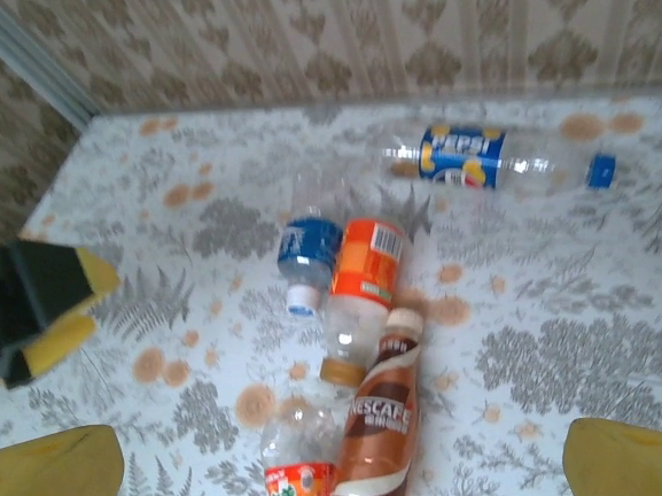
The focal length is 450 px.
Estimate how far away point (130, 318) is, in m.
0.538
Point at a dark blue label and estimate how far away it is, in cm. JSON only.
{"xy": [460, 155], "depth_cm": 42.6}
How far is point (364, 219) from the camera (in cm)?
41.7
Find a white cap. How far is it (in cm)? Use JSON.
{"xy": [304, 299], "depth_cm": 42.4}
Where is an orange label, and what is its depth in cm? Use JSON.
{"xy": [300, 488], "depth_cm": 33.1}
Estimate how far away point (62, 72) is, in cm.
74.8
